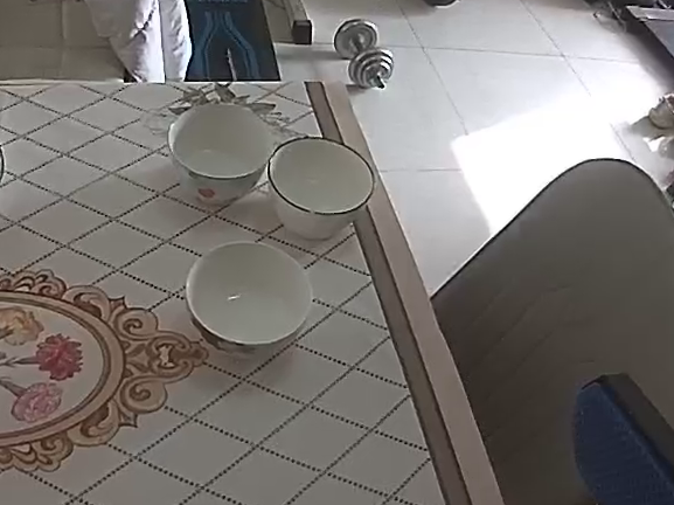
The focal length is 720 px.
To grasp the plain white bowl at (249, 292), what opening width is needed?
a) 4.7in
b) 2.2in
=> a)
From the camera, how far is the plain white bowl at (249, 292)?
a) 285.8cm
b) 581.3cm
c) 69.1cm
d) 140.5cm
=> c)
